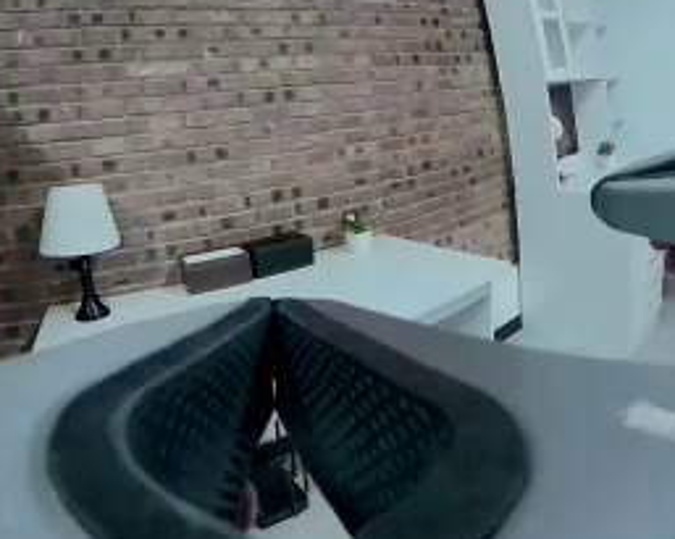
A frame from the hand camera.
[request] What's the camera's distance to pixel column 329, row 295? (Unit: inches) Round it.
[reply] That's 44 inches.
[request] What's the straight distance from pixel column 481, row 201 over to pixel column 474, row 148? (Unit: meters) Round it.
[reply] The distance is about 0.27 meters.
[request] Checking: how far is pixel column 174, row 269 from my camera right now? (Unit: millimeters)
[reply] Its depth is about 1249 millimeters.
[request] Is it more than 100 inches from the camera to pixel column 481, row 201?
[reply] no
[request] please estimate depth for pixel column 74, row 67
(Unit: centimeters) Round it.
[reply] That's 92 centimeters.
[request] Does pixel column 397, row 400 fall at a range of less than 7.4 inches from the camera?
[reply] yes
